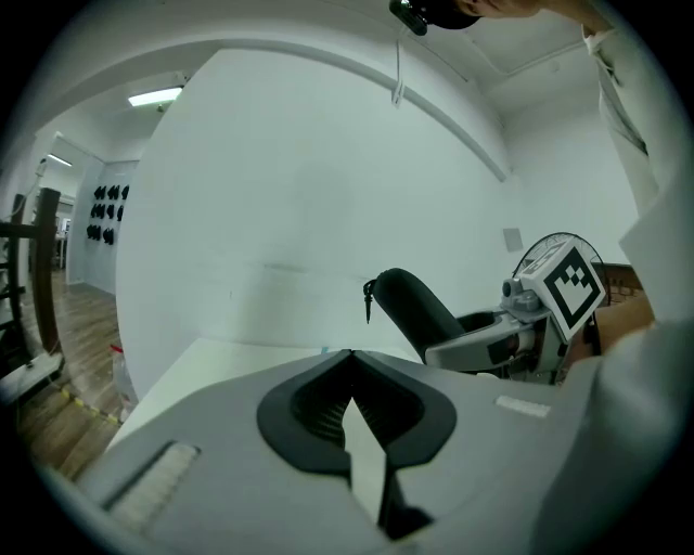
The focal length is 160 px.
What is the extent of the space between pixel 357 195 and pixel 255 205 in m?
0.351

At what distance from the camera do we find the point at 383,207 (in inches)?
23.78

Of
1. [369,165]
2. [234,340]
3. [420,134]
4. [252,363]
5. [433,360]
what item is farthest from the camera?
[420,134]

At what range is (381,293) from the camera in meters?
0.181

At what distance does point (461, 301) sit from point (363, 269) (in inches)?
26.31

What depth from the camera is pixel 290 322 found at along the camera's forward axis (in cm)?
52.0

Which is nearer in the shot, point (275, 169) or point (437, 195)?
point (275, 169)

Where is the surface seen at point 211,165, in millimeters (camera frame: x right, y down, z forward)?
(-444, -360, 381)

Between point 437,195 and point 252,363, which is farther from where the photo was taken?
point 437,195

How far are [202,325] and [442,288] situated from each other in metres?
1.020

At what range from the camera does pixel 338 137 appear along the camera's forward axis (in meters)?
0.516

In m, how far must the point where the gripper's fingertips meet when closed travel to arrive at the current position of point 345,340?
0.521

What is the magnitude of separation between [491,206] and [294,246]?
53.66 inches

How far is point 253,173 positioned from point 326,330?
0.587 metres

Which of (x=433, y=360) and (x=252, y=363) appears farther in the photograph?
(x=252, y=363)

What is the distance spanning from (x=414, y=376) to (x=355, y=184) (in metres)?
0.620

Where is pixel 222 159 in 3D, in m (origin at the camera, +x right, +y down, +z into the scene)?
(-0.410, -0.380, 0.392)

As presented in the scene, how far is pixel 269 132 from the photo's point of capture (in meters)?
0.431

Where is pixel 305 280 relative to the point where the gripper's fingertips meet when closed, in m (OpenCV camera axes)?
(-0.148, -0.037, 0.418)

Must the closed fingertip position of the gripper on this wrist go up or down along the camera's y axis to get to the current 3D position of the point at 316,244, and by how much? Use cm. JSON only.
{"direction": "up", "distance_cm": 15.6}

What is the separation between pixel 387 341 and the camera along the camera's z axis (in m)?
0.661

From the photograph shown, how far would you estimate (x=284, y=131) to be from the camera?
1.470 feet

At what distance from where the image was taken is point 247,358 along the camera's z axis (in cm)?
39.9

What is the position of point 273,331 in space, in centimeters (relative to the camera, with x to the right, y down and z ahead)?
(-24.6, 18.7, 50.2)

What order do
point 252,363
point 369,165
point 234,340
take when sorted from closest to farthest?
point 252,363
point 234,340
point 369,165

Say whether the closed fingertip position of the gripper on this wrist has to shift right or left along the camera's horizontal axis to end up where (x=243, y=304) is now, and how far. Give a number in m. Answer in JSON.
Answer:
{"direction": "left", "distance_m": 0.339}

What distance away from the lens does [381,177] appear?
589 mm
